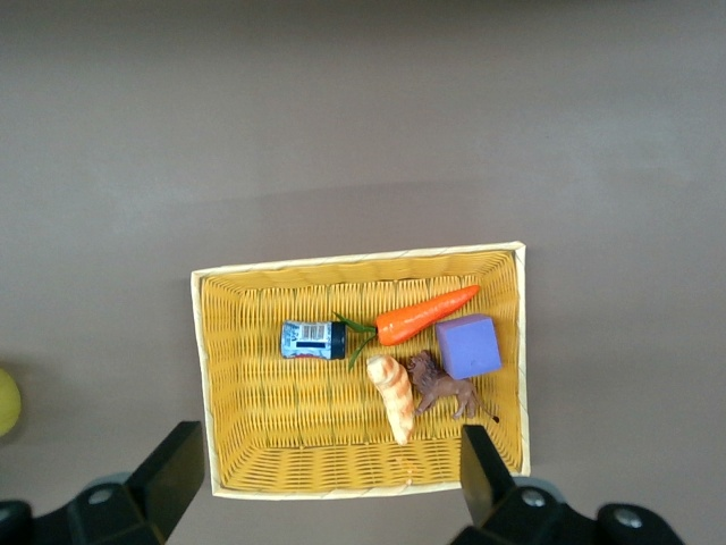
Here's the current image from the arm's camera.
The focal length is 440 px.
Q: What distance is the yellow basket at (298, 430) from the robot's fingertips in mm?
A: 439
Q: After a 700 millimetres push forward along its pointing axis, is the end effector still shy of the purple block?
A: No
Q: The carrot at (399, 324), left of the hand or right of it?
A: right
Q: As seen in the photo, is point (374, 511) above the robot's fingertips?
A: No
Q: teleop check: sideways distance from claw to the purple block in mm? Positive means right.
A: +132
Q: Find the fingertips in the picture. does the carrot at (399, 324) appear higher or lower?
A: Higher
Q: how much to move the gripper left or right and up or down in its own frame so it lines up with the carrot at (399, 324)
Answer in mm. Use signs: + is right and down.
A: (+56, +44)
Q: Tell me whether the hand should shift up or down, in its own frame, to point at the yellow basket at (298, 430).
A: down
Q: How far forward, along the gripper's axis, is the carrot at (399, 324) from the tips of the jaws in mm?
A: 367
